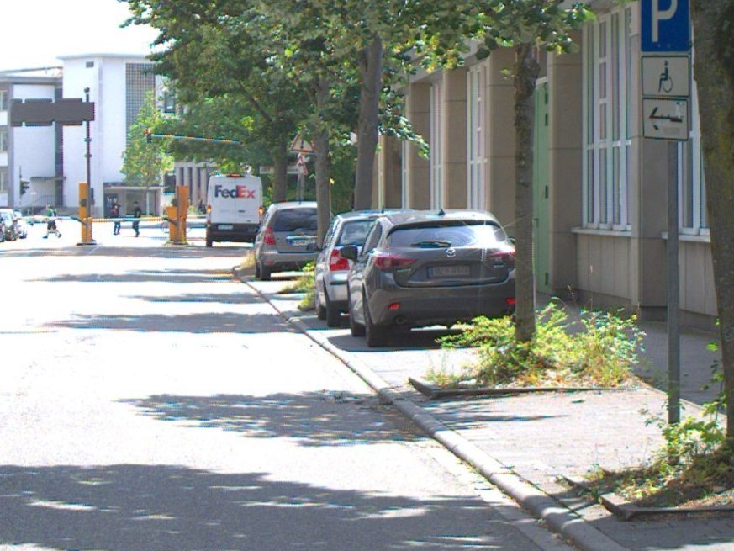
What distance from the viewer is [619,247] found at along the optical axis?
41.5 metres

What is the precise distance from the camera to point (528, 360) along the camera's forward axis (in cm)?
2393

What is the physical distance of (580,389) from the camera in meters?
23.2

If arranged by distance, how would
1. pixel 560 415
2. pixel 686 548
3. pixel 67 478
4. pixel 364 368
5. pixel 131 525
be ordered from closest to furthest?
pixel 686 548 → pixel 131 525 → pixel 67 478 → pixel 560 415 → pixel 364 368

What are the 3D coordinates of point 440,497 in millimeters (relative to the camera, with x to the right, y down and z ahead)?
(396, 1191, 15667)

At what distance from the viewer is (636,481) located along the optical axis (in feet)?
49.2

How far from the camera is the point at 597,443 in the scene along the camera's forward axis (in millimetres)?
18558

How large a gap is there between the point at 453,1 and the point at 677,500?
31.7 ft

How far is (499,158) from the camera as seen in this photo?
57973 mm

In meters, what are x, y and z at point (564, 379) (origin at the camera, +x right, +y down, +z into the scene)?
(1.61, 0.85, 23.68)

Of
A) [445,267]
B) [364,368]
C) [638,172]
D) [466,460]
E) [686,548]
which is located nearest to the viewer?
[686,548]

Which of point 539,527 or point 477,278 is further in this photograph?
point 477,278

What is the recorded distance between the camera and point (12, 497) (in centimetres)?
1512

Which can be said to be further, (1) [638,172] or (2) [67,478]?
(1) [638,172]

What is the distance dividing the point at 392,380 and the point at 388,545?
12.8 meters

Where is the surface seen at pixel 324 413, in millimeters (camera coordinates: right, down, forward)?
(-325, 1036, 21788)

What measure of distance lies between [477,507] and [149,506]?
1.71 meters

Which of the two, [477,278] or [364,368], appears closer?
[364,368]

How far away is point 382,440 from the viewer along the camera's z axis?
64.6 feet

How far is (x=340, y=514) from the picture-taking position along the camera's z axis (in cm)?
1462

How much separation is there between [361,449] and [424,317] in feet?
40.9

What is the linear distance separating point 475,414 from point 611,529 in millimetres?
7773

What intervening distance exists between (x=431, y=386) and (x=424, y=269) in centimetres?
636
